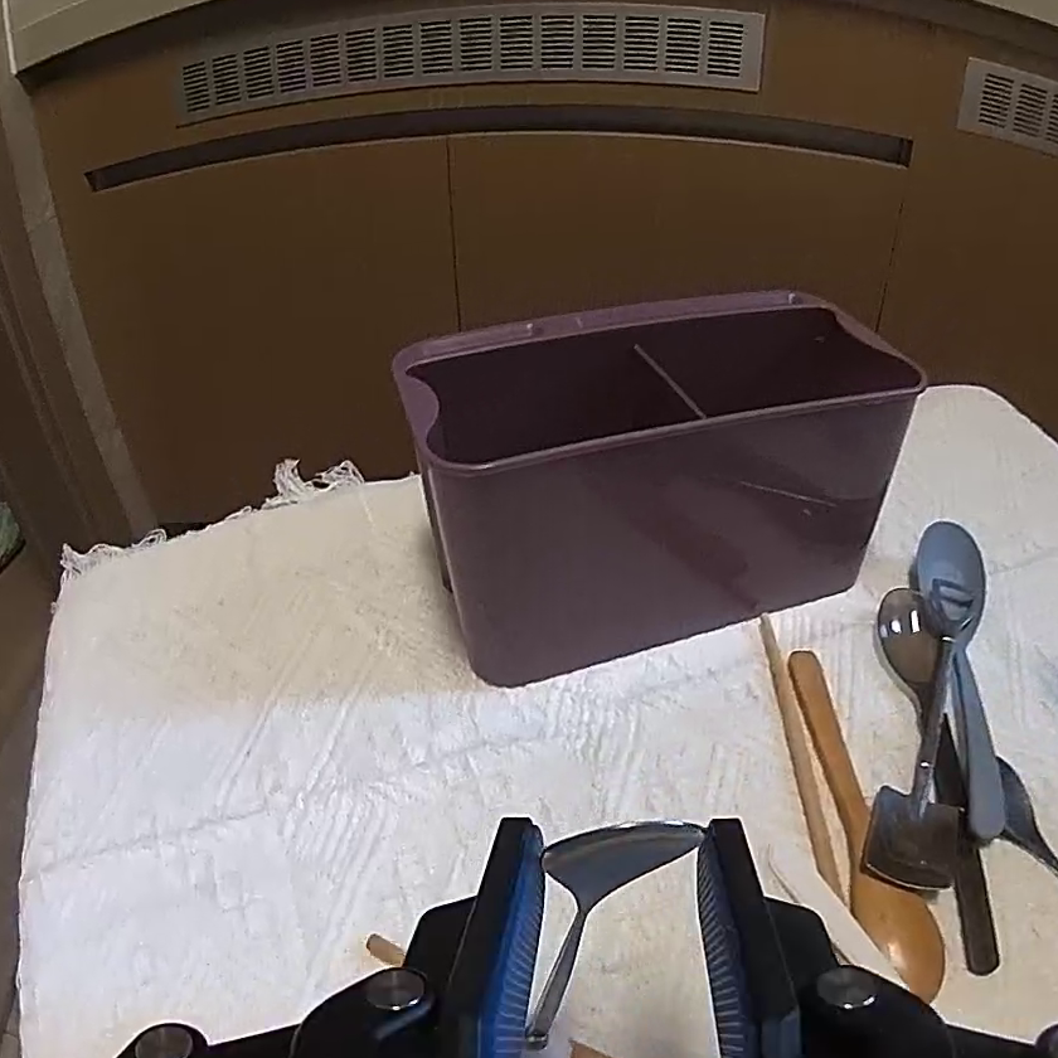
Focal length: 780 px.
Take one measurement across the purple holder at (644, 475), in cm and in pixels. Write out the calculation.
Real size ≈ 13.5 cm
Opposite edges: (641, 305), (722, 625)
Size in the image = √((722 − 641)² + (625 − 305)²) = 330 px
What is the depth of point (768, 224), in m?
0.671
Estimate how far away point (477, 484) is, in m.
0.224
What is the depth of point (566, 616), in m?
0.281
